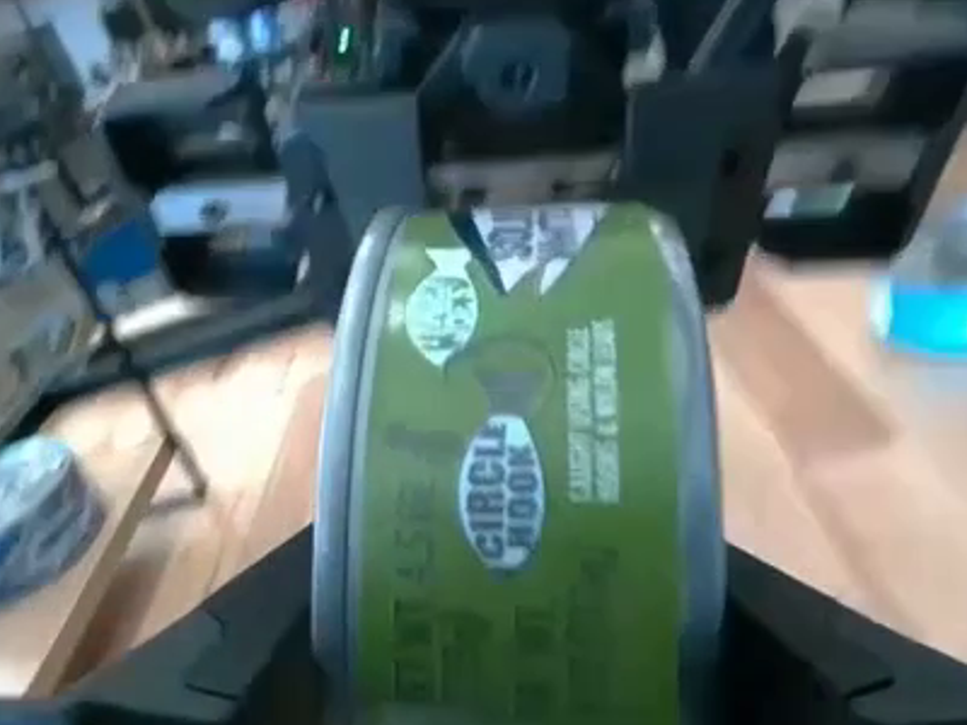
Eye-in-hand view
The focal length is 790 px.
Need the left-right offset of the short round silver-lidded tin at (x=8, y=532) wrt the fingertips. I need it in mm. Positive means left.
+192
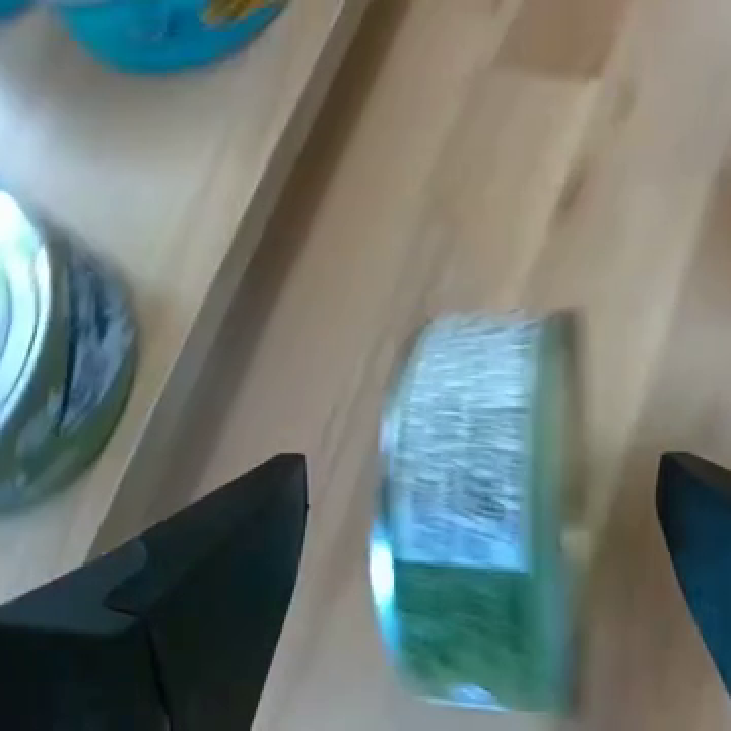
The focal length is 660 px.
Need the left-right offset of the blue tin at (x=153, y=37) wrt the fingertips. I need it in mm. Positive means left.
+89
